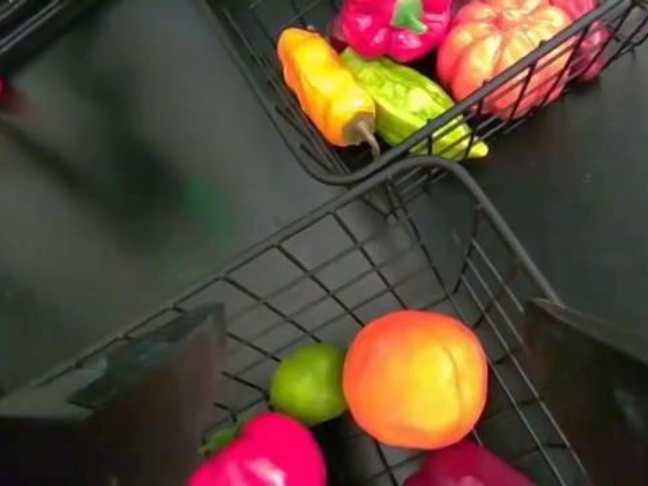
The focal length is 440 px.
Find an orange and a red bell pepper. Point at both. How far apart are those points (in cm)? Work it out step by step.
Orange: pixel (416, 358), depth ≈ 21.3 cm
Red bell pepper: pixel (272, 458), depth ≈ 21.3 cm
Difference across the image ≈ 8.6 cm
Depth difference = 21.3 - 21.3 = 0.0 cm
Straight-line distance = √(difference across the image² + depth difference²) = √(8.6² + 0.0²) = 8.6 cm
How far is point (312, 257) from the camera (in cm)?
32.5
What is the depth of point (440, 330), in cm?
22.2
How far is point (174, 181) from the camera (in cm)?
39.0
